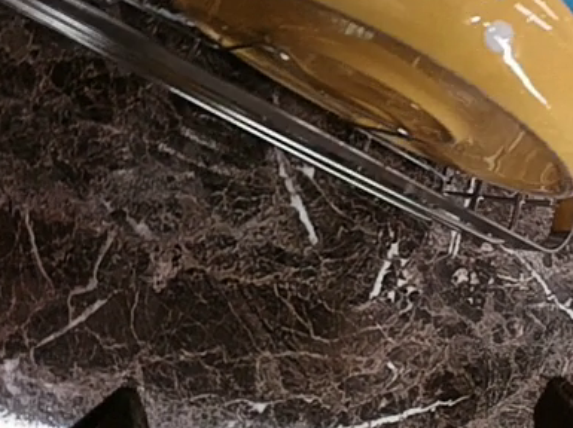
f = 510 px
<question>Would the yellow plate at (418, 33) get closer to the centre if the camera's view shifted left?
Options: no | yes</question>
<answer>no</answer>
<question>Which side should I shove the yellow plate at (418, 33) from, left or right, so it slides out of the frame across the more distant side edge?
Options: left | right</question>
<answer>right</answer>
